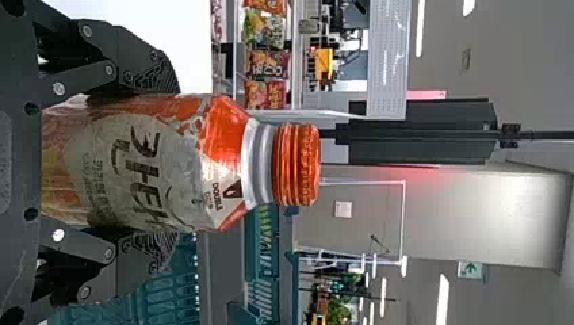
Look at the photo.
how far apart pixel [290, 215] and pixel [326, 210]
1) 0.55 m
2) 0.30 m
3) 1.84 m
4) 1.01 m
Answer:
3) 1.84 m
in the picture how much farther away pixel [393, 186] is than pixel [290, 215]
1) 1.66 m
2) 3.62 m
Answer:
1) 1.66 m
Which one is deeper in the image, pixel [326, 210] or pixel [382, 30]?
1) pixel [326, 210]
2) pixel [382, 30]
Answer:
1) pixel [326, 210]
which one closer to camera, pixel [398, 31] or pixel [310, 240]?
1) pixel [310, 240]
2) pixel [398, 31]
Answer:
2) pixel [398, 31]
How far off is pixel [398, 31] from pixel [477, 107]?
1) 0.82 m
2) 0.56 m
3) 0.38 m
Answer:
2) 0.56 m
